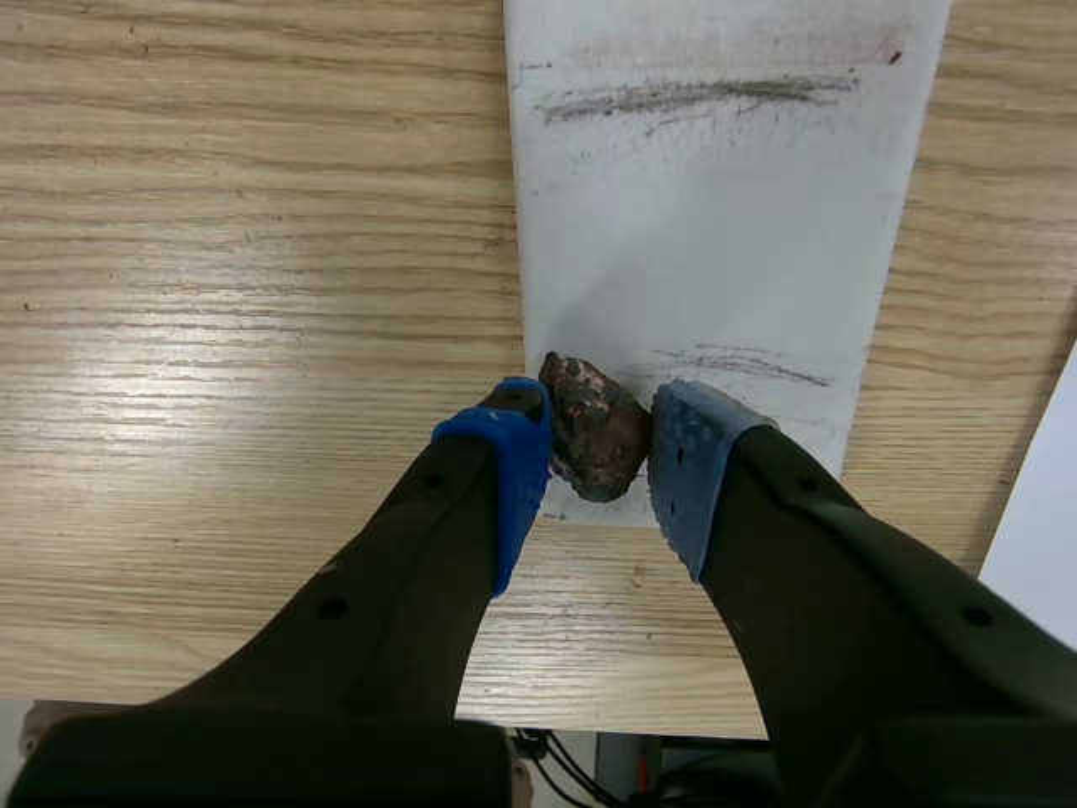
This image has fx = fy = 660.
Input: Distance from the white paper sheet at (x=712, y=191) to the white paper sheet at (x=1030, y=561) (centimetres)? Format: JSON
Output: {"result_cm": 12.0}
